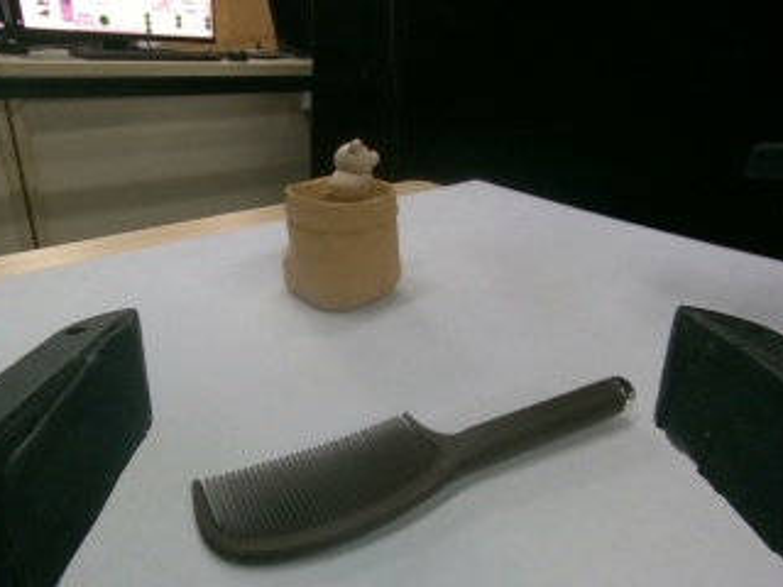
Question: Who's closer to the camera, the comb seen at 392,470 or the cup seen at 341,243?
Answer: comb

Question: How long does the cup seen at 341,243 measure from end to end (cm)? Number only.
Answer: 11.6

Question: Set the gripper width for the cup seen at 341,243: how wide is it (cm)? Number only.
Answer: 7.5

